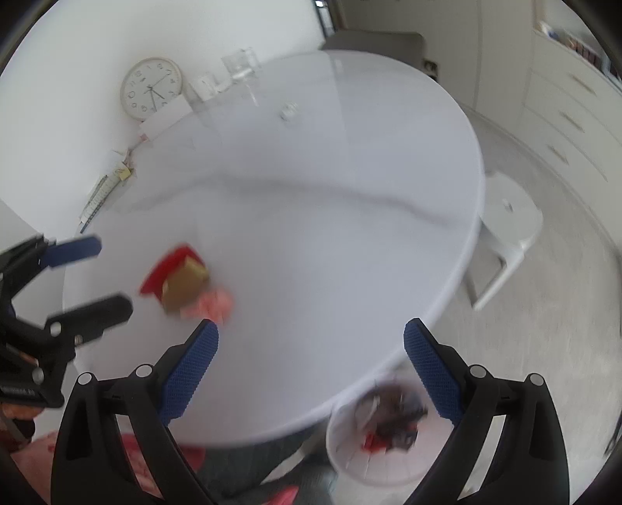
dist the spot at pixel (242, 169) to the spot at pixel (225, 190), in centimetres? No need to be exact. Spell it out. Five centimetres.
Need to know the nearer one: the spot at pixel (225, 190) or the spot at pixel (201, 94). The spot at pixel (225, 190).
Estimate how far the spot at pixel (274, 297) lies from the spot at pixel (268, 122) in the physical scene. I need it in centimetres. No need to be exact. Spell it out. Thirty-nine centimetres.
